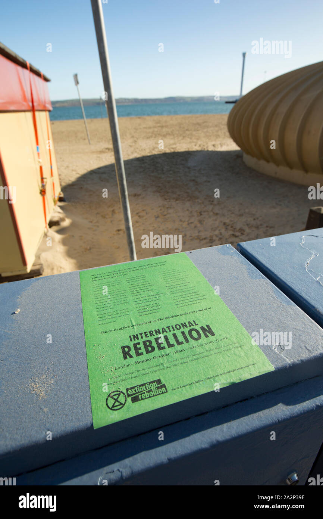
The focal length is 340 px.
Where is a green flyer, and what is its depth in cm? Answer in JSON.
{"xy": [159, 338], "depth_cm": 40.4}
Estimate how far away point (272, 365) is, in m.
0.390
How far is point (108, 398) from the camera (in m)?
0.377
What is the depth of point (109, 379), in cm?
38.4
